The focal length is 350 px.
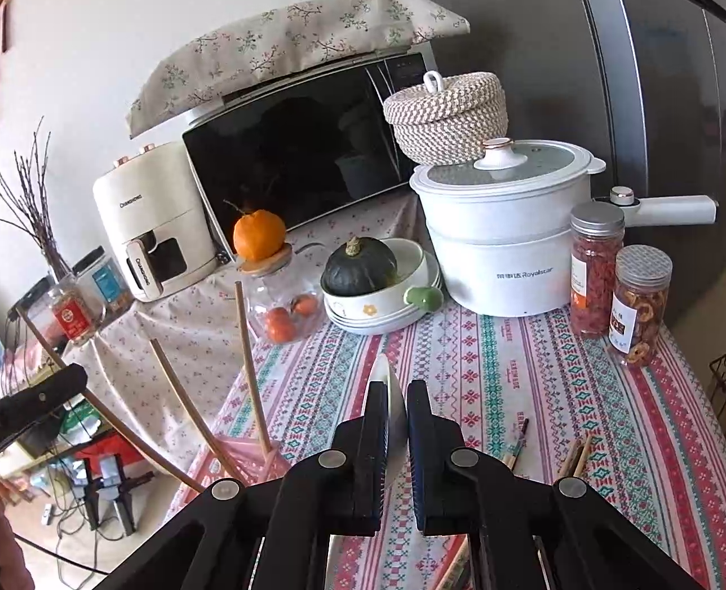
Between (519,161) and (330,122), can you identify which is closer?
(519,161)

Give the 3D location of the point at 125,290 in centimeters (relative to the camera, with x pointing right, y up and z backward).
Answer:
(-53.5, 1.4, -64.6)

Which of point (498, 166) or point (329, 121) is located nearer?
point (498, 166)

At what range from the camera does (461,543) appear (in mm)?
212

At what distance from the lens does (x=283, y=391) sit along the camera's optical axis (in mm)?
433

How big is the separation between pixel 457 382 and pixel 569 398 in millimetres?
122

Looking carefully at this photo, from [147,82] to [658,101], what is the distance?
782 millimetres

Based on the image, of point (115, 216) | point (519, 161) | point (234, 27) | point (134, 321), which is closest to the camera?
point (519, 161)

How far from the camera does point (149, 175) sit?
536mm

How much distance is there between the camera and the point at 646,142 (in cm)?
34.1

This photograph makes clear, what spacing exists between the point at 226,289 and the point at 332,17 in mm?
534

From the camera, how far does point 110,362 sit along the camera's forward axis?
24.23 inches

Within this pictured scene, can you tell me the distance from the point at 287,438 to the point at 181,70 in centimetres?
55.0

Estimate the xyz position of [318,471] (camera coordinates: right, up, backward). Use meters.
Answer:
(-0.011, -0.039, -0.070)

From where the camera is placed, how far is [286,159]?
546 millimetres

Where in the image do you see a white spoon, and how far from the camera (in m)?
[385,374], 0.118 m

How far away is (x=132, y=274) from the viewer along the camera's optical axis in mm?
602

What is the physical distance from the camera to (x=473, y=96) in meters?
0.340
